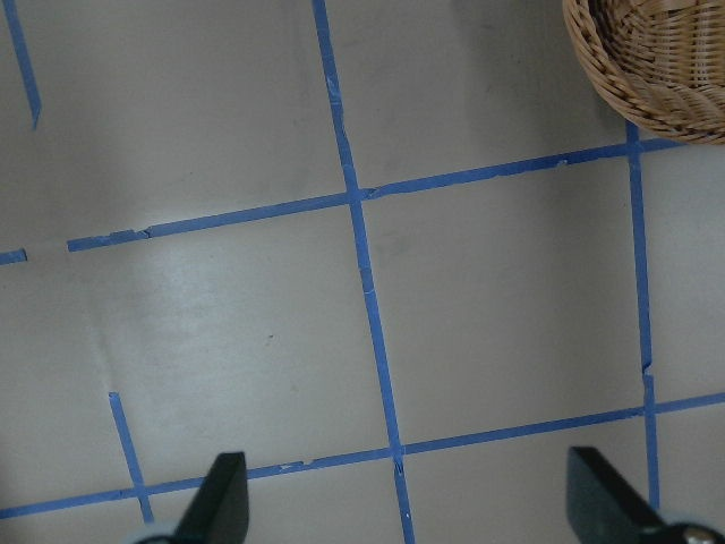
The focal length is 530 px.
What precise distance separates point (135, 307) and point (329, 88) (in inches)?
9.93

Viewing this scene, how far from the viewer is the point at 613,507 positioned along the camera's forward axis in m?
0.12

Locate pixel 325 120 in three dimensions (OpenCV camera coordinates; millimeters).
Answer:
(-32, -124, 432)

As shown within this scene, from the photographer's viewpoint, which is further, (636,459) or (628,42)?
(636,459)

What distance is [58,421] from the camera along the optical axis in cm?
48.6

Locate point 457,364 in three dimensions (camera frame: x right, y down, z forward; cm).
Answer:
(8.3, 8.4, 47.7)

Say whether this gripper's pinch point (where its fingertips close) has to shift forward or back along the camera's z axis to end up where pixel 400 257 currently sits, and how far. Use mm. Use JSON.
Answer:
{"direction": "forward", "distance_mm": 296}

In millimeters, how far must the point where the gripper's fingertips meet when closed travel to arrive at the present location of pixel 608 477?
59

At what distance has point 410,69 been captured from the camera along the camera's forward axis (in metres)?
0.42

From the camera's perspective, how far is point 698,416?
491 millimetres

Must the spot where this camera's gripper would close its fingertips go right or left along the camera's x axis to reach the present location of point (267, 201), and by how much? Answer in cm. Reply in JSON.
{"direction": "left", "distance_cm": 9.4}

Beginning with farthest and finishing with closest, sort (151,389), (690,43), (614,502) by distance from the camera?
(151,389) → (690,43) → (614,502)

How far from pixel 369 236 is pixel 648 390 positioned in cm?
29.4

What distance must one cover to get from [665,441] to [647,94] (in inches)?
12.48

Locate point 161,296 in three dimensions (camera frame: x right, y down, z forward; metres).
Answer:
(-0.178, 0.021, 0.462)

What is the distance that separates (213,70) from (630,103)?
31.5 cm

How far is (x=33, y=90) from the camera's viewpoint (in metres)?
0.43

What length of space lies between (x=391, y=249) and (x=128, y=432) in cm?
29.7

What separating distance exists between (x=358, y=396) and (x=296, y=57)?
0.30 m

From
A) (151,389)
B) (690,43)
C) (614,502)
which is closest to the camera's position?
(614,502)

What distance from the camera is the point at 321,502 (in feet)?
1.66

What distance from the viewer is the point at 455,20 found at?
0.42m

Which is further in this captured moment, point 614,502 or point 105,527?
point 105,527

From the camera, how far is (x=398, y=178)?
1.451 feet

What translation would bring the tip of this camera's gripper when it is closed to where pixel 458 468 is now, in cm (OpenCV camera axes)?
(7.7, 12.9, 33.9)

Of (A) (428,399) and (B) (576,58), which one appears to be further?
(A) (428,399)

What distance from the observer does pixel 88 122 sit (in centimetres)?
43.1
